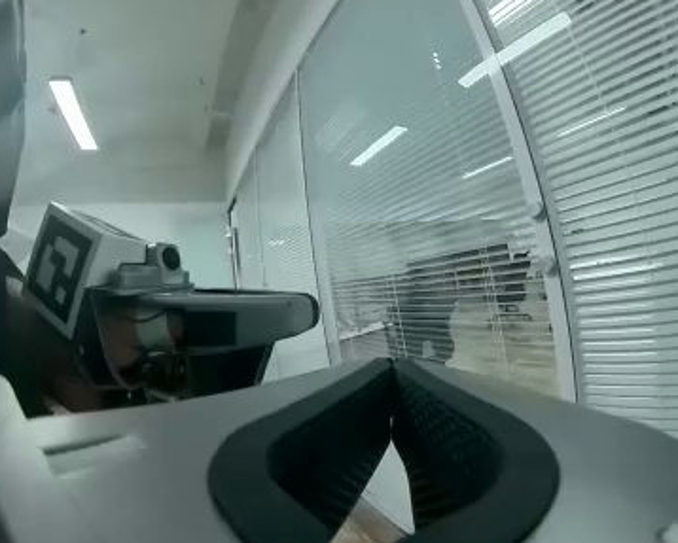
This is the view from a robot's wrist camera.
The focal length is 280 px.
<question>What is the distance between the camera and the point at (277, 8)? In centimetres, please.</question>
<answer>approx. 167.7 centimetres</answer>
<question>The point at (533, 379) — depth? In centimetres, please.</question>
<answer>approx. 44.1 centimetres</answer>
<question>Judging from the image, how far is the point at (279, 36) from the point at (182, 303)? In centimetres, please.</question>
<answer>approx. 215.9 centimetres</answer>
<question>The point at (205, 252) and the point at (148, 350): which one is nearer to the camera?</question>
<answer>the point at (148, 350)</answer>
